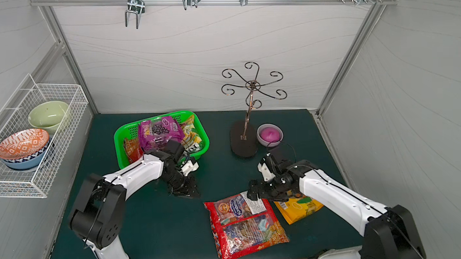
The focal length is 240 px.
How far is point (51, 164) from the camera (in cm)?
62.6
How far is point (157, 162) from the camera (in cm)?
64.1
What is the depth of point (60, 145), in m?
0.670
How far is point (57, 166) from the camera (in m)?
0.649
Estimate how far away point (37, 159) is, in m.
0.585
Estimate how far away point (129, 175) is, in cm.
54.6
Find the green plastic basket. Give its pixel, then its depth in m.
(132, 131), 1.079 m
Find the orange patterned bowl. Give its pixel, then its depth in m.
(23, 142), 0.651 m
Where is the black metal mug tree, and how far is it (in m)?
(244, 137), 1.109 m
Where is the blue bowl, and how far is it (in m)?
(33, 161), 0.579 m
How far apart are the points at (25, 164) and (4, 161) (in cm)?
5.3
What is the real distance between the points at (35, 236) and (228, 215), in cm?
66.6
